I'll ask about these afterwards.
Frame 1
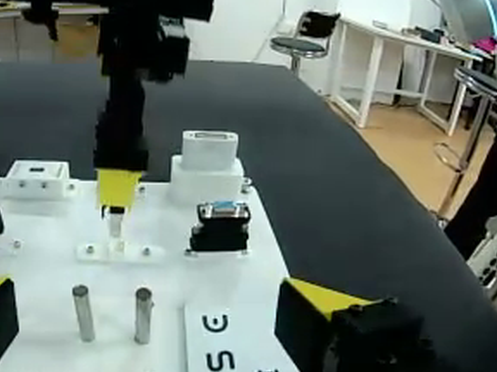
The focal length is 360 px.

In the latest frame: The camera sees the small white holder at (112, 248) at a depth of 24 centimetres.
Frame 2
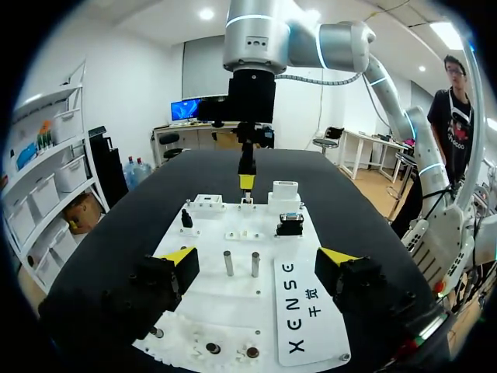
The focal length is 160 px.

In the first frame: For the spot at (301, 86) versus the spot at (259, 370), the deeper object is the spot at (301, 86).
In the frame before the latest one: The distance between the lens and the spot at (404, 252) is 30 centimetres.
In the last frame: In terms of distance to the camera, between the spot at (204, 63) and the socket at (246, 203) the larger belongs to the spot at (204, 63).
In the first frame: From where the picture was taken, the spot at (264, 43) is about 286 centimetres away.
